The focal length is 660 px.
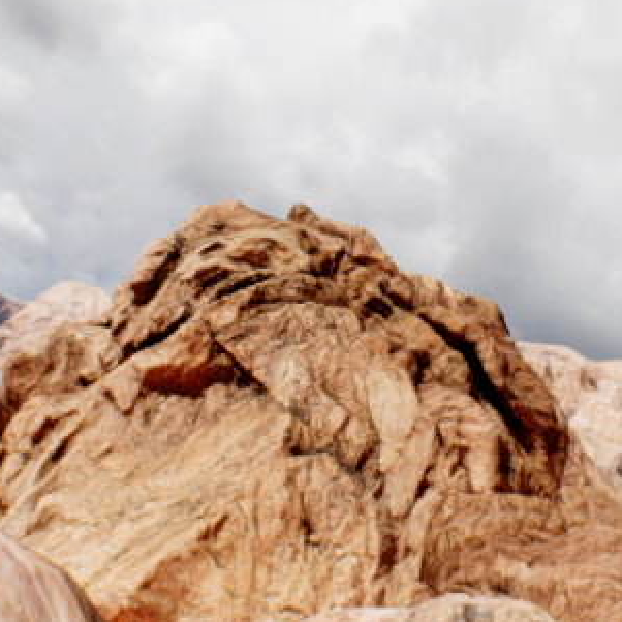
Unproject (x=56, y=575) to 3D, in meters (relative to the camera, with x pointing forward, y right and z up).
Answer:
(3.34, -1.10, -1.13)

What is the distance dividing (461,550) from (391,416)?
7.15m

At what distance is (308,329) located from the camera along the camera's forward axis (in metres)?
37.8

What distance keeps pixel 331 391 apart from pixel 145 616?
41.7 feet

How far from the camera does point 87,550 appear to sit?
30.9 meters

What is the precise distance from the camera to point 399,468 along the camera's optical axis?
3572 centimetres

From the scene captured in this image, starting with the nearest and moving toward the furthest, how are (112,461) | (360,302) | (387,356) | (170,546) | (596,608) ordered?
(596,608)
(170,546)
(112,461)
(387,356)
(360,302)

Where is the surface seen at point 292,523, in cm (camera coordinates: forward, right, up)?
(3187, -62, -912)

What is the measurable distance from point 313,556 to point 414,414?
9348mm

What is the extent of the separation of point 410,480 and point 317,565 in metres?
6.79

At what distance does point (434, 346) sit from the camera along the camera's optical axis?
4337 cm

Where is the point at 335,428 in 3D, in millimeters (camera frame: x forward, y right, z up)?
(35115, 1420, -5739)

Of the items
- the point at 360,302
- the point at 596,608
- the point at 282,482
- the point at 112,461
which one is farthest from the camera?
the point at 360,302

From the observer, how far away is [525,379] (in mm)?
50229

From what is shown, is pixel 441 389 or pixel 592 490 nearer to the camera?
pixel 592 490

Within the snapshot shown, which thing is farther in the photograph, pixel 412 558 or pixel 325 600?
pixel 412 558

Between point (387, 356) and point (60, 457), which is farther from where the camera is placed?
point (387, 356)

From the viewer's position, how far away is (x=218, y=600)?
29.8m

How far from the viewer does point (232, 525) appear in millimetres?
31030

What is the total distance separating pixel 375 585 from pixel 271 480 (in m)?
6.32

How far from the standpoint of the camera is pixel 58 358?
51.4 m

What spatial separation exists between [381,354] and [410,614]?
1436 cm

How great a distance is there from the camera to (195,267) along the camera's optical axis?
127 feet
